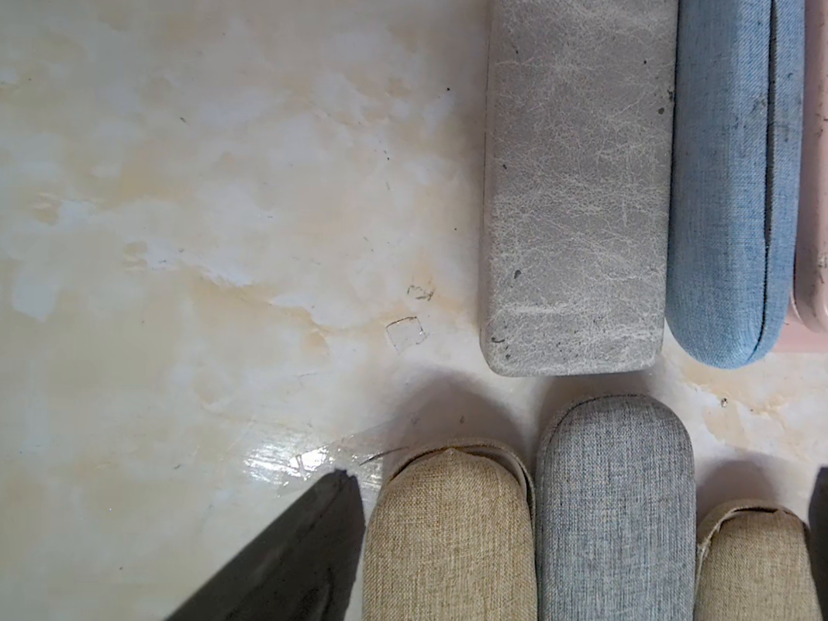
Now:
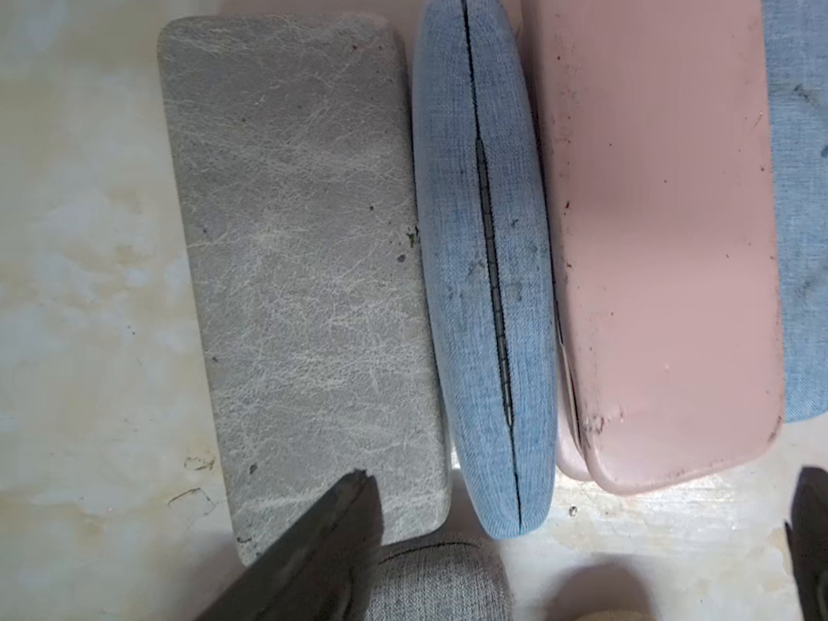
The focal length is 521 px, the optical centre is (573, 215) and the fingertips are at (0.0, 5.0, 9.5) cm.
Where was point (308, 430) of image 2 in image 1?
[566, 248]
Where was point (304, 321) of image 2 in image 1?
[579, 148]
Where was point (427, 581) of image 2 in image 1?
[633, 418]
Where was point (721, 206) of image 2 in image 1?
out of view
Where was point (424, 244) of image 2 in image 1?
[684, 97]
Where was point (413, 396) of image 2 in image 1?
[652, 235]
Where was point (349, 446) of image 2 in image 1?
[596, 270]
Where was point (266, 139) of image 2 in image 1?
out of view
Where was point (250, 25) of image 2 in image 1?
out of view
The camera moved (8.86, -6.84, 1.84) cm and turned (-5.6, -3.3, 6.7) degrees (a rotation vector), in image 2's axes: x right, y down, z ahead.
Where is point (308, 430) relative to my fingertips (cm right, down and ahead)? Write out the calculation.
In image 1: (566, 248)
Lens distortion: small
With the camera's turn undone = (566, 248) rotated by (5.6, 3.3, -6.7) degrees = (597, 196)
Disparity in x = 597 − 308 = 289 px
Pixels from centre = 597 − 573 = 24 px
Depth = (focal length × move right − pixels from centre × move ahead) ÷ disparity = (521 × 8.86 − 24 × 1.84) ÷ 289 = (4616.06 − 44.16) ÷ 289 = 4571.9 ÷ 289 = 15.8 cm
Right of the camera ≈ -8.1 cm
Down from the camera ≈ 6.1 cm
Offset = (right, down, depth) − fingertips = (-8.1, 6.1, 15.8) − (0.0, 5.0, 9.5) = (-8.1, 1.1, 6.3) cm
Is that point where the fingertips would close? no
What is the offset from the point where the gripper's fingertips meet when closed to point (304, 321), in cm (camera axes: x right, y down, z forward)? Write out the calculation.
In image 1: (579, 148)
Lens distortion: small
With the camera's turn undone = (579, 148) rotated by (5.6, 3.3, -6.7) degrees = (598, 93)
Disparity in x = 598 − 304 = 294 px
Pixels from centre = 598 − 573 = 25 px
Depth = (focal length × move right − pixels from centre × move ahead) ÷ disparity = (521 × 8.86 − 25 × 1.84) ÷ 294 = (4616.06 − 46) ÷ 294 = 4570.06 ÷ 294 = 15.5 cm
Right of the camera ≈ -8.0 cm
Down from the camera ≈ 3.0 cm
Offset = (right, down, depth) − fingertips = (-8.0, 3.0, 15.5) − (0.0, 5.0, 9.5) = (-8.0, -2.0, 6.0) cm
Is that point where the fingertips would close? no
